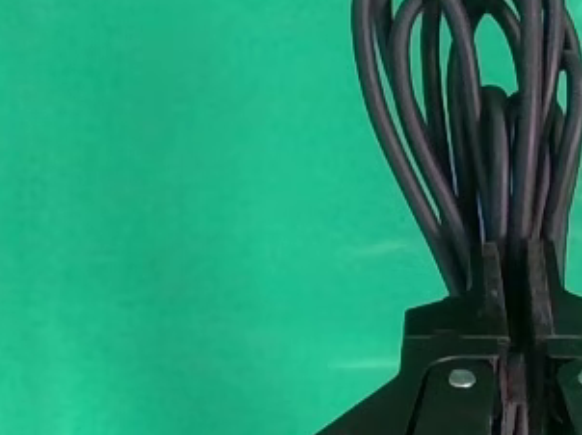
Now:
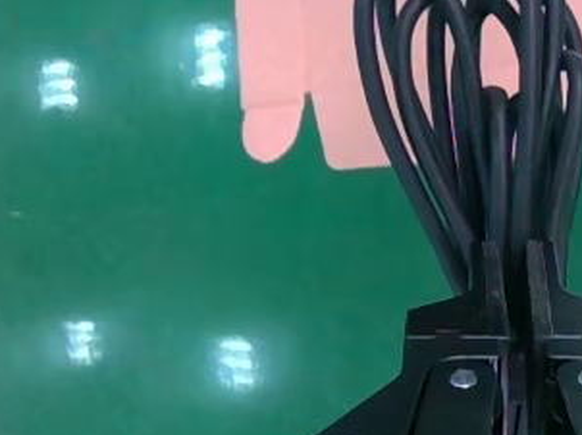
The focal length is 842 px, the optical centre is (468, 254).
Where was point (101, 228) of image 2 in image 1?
out of view
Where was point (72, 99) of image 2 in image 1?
out of view
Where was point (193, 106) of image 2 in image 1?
out of view
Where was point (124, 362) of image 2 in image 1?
out of view
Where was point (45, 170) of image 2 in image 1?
out of view
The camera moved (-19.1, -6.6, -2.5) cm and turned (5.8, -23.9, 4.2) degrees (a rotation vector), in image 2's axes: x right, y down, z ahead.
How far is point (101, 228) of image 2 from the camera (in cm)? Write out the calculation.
Same point in image 1: out of view, so can't triangulate
Depth by eye ≈ 61.1 cm
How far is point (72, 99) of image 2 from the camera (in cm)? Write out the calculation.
Same point in image 1: out of view, so can't triangulate
Depth by eye ≈ 61.0 cm
